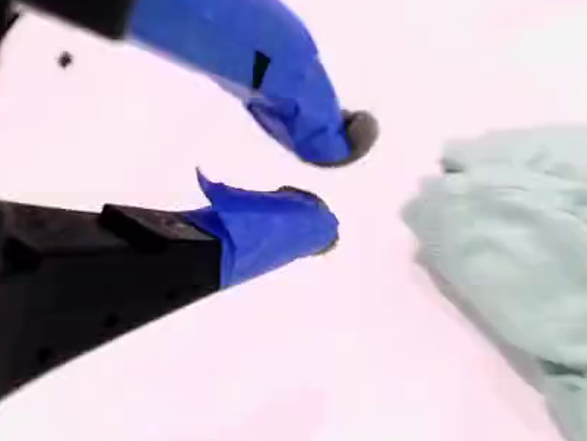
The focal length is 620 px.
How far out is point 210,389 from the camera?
282 millimetres

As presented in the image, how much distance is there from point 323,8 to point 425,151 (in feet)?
0.729

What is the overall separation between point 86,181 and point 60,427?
0.747 ft

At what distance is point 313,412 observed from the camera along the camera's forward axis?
9.38 inches

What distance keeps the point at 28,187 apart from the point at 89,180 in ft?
0.279

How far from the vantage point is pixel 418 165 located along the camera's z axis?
11.42 inches

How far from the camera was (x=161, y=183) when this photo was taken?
17.16 inches

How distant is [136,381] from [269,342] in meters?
0.080

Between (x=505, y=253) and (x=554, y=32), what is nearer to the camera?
(x=505, y=253)

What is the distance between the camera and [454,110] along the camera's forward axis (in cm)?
30.0

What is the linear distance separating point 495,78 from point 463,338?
151mm

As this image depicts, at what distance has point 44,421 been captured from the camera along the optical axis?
34.6cm

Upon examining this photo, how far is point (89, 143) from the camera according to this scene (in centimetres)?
54.9

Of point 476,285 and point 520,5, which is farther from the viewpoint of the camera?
point 520,5

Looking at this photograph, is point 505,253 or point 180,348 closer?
point 505,253

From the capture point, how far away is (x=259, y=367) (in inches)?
10.69

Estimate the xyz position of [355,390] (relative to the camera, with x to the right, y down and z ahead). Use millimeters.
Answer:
(23, 70, 232)

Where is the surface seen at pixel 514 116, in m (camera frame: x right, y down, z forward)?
(0.098, -0.052, 0.270)

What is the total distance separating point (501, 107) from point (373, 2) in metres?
0.182

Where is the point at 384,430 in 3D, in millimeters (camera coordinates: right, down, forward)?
(31, 79, 214)

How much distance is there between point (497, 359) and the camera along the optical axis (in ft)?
0.666
